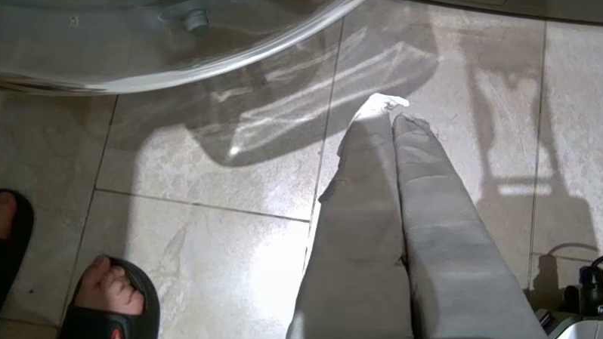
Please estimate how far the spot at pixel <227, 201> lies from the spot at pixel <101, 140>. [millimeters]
221 mm.
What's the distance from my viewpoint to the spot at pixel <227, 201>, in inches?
30.3 in.
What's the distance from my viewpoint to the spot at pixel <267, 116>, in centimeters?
78.6 cm.
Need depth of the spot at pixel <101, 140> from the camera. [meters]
0.798 m.
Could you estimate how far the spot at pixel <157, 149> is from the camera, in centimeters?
79.0 cm.
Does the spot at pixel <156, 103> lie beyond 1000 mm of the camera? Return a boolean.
False
